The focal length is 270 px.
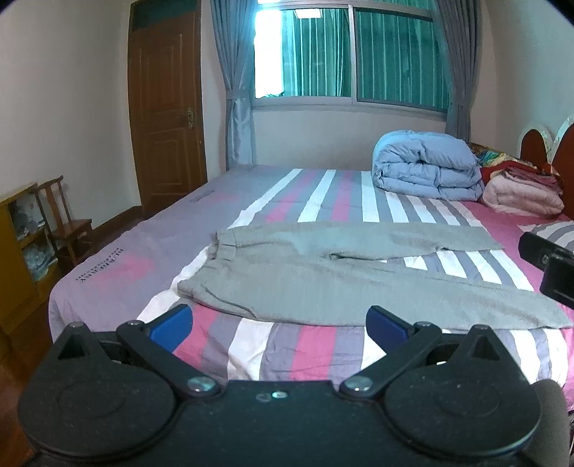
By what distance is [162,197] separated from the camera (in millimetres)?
2449

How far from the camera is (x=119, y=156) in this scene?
2165mm

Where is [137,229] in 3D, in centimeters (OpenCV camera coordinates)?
(-47.6, -5.2, 79.9)

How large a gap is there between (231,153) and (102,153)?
1271 millimetres

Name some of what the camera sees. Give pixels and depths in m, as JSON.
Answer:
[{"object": "striped bed", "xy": [315, 194], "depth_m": 1.094}, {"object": "wooden chair", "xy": [66, 225], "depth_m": 1.571}, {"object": "folded blue duvet", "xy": [426, 167], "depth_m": 1.051}]

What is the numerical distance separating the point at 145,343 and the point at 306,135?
2.087 metres

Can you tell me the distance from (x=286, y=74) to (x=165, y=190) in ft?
5.099

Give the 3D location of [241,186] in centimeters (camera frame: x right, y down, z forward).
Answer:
(-18.3, -27.8, 123.8)

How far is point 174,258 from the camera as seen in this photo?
0.641 meters

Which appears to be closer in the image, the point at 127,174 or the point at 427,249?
the point at 427,249

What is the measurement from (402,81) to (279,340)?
6.997 feet

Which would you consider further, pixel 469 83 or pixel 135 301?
pixel 469 83

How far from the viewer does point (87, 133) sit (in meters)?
1.715

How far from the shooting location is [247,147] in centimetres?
196.8

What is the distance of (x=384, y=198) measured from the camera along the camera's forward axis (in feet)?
3.376

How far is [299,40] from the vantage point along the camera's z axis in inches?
66.17

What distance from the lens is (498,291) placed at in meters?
0.455

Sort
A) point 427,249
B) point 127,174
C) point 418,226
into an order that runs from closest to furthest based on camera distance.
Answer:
point 427,249 → point 418,226 → point 127,174
